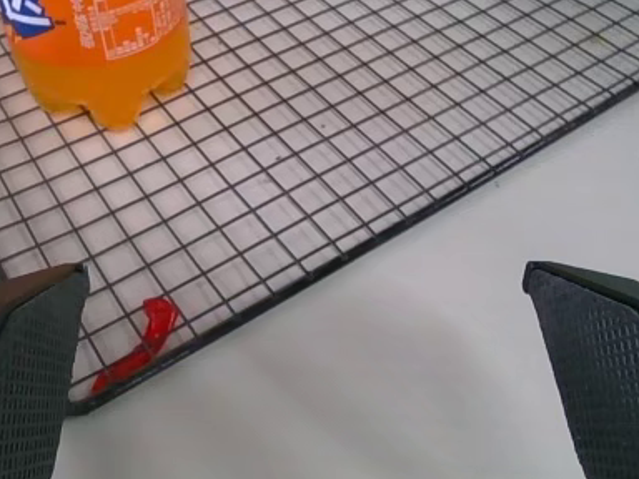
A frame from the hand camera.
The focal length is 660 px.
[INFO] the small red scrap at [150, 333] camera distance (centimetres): 18.4
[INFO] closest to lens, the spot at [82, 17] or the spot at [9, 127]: spot at [82, 17]
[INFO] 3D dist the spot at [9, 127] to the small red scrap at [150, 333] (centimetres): 10.6
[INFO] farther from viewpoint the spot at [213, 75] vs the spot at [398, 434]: spot at [213, 75]
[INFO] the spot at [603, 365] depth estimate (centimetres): 8.8
